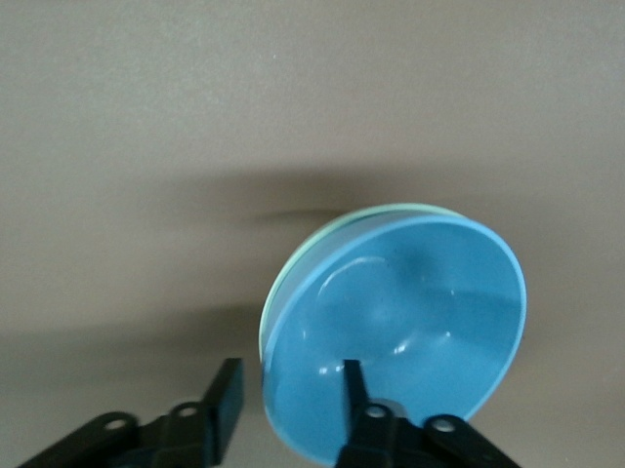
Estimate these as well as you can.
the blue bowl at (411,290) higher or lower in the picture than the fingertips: higher
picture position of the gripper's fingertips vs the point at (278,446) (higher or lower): higher
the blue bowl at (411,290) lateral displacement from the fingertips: right 66 mm
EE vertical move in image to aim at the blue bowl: up
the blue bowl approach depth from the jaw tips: 58 mm
